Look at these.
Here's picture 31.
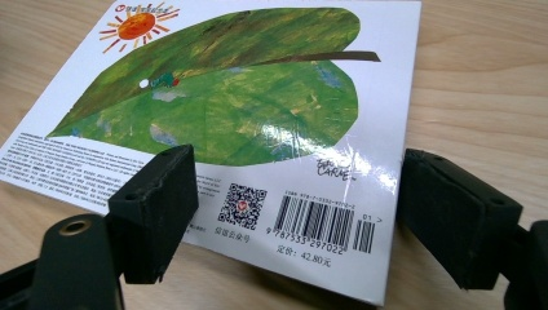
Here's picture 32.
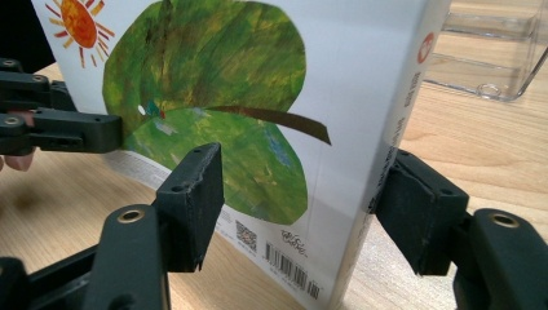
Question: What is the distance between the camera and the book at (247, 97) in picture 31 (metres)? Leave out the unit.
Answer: 0.116

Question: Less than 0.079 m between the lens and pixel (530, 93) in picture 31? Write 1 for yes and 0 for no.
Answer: 0

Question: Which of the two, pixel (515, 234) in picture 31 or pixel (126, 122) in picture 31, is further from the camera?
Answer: pixel (126, 122) in picture 31

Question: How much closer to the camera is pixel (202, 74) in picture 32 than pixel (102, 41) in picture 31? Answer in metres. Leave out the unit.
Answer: 0.077

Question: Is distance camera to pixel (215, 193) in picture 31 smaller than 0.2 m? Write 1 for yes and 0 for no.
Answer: 1

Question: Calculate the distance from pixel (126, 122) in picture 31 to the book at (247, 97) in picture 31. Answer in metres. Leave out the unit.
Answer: 0.057

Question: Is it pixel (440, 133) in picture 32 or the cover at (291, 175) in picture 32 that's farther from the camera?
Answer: pixel (440, 133) in picture 32

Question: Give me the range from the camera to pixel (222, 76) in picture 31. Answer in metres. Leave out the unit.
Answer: 0.127

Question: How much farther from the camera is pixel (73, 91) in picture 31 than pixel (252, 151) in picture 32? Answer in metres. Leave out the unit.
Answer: 0.060

